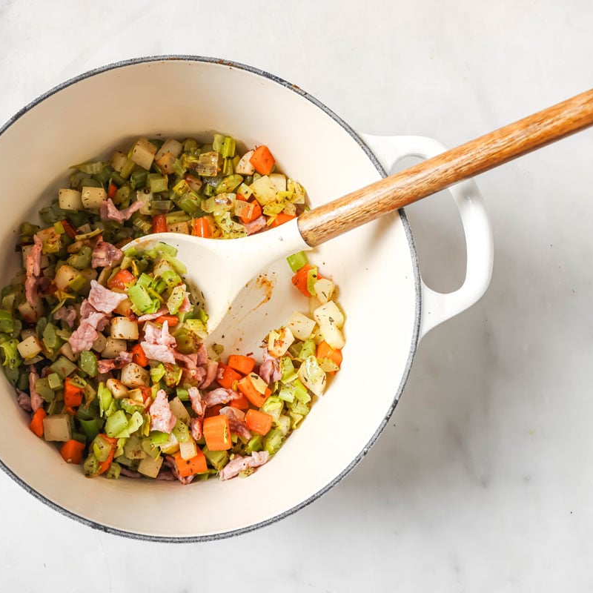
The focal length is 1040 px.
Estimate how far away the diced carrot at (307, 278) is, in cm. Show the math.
Opposite edges: (316, 266), (302, 294)
Real span ≈ 1.8 cm
Span in pixels = √((316 − 302)² + (294 − 266)²) = 31 px
Distance from the camera = focal length × real span / span in pixels = 1040 × 1.8 / 31 = 60.4 cm
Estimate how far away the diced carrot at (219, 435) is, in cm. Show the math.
Opposite edges: (217, 415), (217, 451)
Real span ≈ 2.0 cm
Span in pixels = 451 − 415 = 36 px
Distance from the camera = focal length × real span / span in pixels = 1040 × 2.0 / 36 = 57.8 cm
